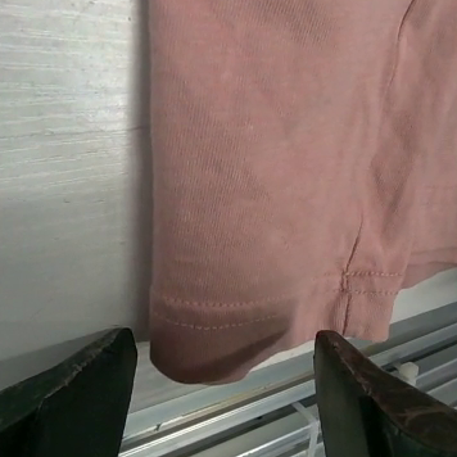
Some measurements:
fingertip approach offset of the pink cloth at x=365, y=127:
49 mm
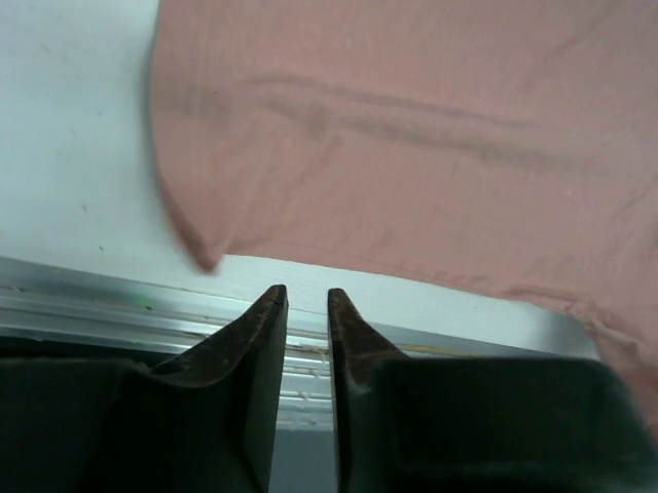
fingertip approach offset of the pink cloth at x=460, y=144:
165 mm
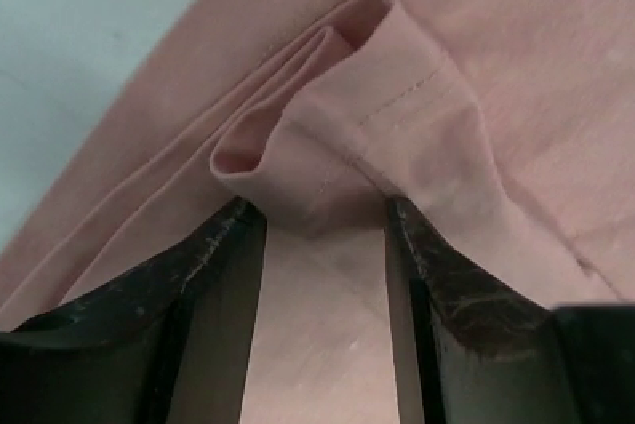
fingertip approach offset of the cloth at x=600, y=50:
33 mm
